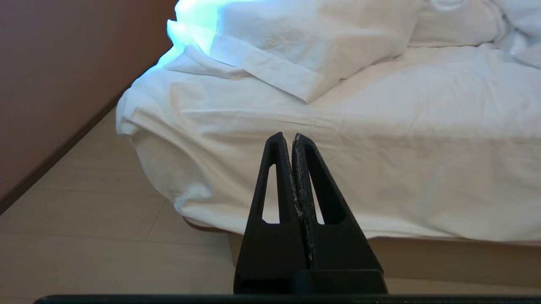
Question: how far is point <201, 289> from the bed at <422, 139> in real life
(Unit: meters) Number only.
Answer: 0.680

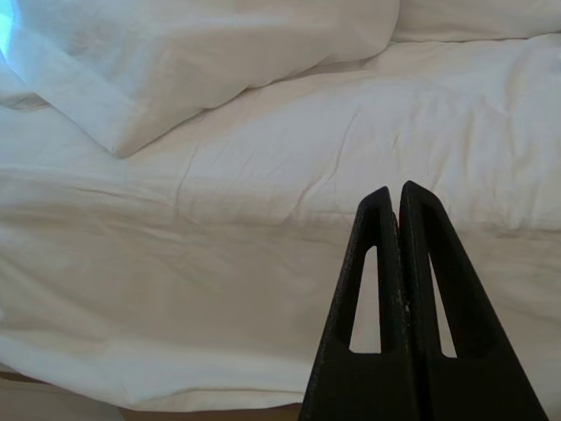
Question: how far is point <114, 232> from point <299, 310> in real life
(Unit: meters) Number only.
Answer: 0.189

